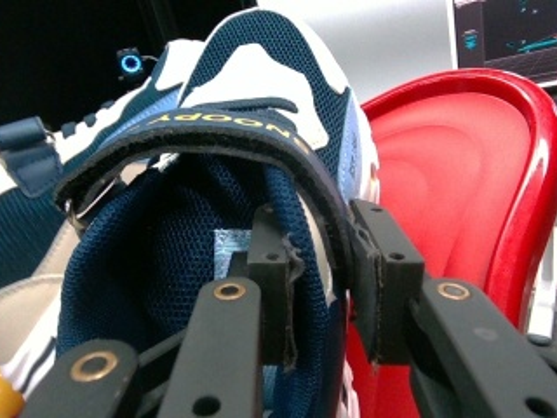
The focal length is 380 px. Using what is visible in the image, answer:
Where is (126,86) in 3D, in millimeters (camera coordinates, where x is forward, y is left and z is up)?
(1219, 487, 394)

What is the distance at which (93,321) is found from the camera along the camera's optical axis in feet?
0.304

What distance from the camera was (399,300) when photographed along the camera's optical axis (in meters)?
0.076

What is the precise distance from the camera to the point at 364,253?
0.082 metres

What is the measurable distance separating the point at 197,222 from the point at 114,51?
1278mm

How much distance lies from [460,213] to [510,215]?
0.93 inches

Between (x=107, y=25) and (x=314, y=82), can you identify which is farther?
(x=107, y=25)

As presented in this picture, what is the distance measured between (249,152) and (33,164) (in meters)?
0.142

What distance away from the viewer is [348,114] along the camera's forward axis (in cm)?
14.2

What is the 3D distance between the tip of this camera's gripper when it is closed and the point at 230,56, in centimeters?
8.0

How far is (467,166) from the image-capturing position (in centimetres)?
18.8

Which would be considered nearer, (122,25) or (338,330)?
(338,330)

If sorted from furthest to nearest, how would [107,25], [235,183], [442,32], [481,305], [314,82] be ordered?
[442,32] > [107,25] > [314,82] > [235,183] > [481,305]

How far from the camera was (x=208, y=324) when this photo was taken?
0.061 m

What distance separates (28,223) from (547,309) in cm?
168.3

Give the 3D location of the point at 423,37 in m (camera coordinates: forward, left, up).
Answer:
(1.341, -0.523, 0.617)

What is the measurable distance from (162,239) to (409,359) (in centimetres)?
7.3

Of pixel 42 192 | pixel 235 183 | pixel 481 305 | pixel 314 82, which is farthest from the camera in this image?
pixel 42 192

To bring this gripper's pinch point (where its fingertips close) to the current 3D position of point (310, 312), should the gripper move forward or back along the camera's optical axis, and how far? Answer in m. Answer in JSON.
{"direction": "back", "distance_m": 0.025}

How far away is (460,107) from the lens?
0.211 m

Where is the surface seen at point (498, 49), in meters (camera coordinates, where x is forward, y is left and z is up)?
(1.255, -0.746, 0.540)

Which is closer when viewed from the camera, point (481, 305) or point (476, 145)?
point (481, 305)

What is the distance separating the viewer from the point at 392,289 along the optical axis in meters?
0.075

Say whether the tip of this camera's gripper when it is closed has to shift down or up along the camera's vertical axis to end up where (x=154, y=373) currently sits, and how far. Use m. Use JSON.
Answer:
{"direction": "down", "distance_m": 0.022}

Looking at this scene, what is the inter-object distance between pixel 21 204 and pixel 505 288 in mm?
206

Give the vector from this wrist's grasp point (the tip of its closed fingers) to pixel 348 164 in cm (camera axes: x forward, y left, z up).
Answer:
(2.5, -1.4, 2.2)

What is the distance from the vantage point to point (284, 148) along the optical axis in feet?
0.276
